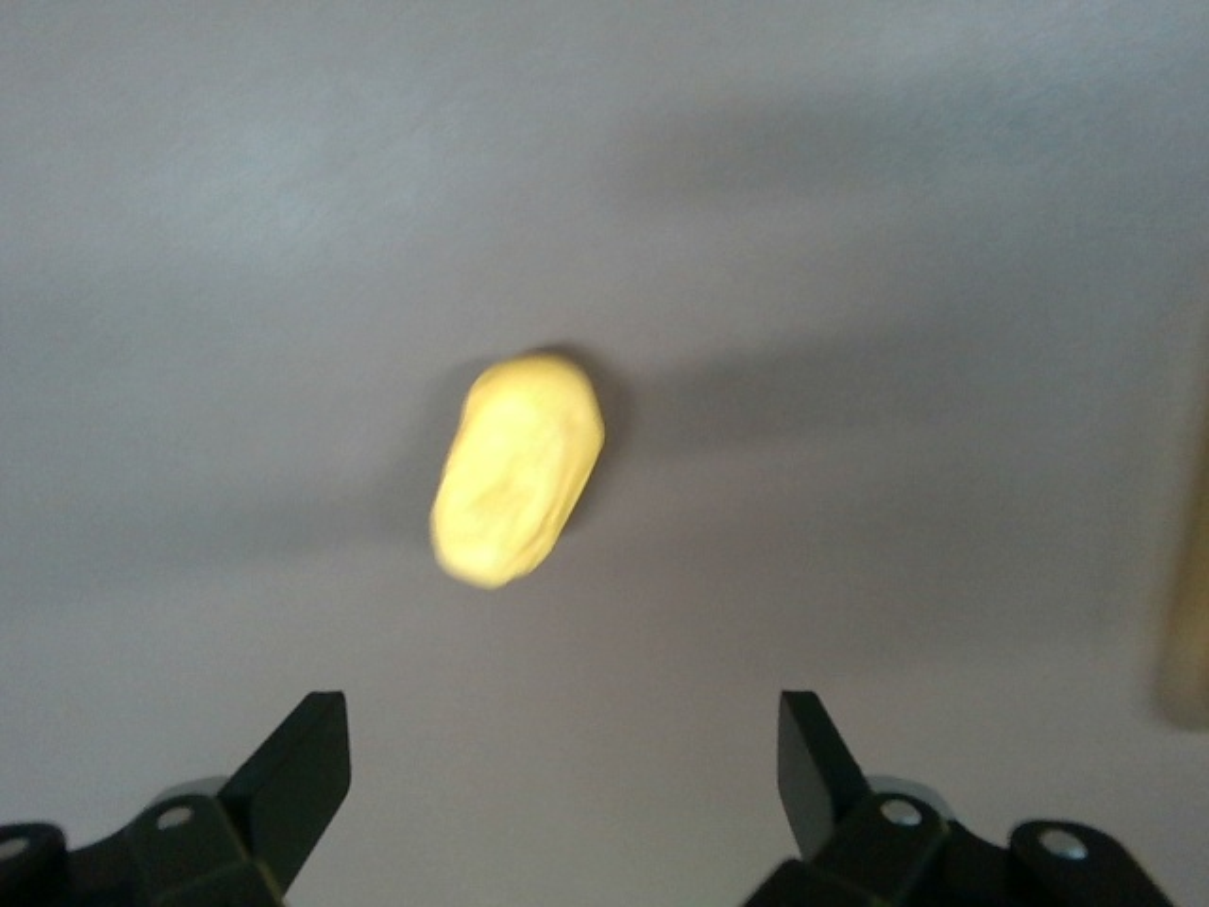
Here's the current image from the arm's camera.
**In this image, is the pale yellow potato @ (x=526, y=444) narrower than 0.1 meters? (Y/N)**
Y.

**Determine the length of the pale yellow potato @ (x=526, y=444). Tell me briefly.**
around 0.097 meters

